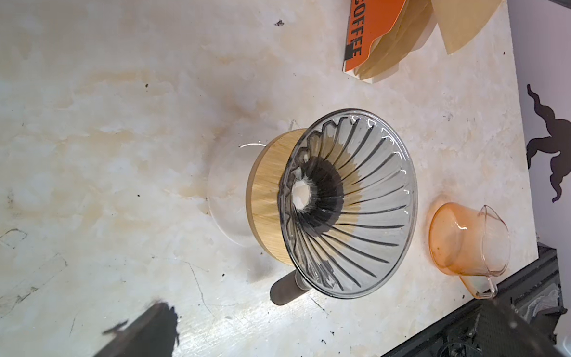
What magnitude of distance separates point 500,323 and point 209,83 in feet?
1.039

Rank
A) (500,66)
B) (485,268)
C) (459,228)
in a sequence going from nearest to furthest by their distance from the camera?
(485,268) → (459,228) → (500,66)

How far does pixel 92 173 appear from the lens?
298 mm

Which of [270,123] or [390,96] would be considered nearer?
[270,123]

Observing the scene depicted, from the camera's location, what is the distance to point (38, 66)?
27.9cm

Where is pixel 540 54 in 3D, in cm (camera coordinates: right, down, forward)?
(57.4, -26.0, 63.5)

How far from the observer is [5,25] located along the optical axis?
0.883 feet

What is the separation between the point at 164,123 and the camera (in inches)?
12.66

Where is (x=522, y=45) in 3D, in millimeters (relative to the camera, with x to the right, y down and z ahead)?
(555, -289, 663)

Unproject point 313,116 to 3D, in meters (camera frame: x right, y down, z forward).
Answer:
(0.037, -0.074, 0.396)

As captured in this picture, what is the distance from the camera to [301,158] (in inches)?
7.80

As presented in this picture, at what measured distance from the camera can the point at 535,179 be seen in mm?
696

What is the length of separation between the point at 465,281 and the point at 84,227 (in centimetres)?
51.0

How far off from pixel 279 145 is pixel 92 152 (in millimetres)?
169

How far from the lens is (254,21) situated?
36.0cm

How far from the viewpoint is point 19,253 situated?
0.918 feet

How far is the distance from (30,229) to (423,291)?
472mm

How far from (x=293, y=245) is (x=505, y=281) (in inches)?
23.33

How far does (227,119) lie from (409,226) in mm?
213

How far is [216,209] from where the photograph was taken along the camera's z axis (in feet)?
1.132

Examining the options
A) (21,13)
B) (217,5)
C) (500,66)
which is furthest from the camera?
(500,66)

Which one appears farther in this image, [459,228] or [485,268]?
[459,228]

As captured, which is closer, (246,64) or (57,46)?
(57,46)
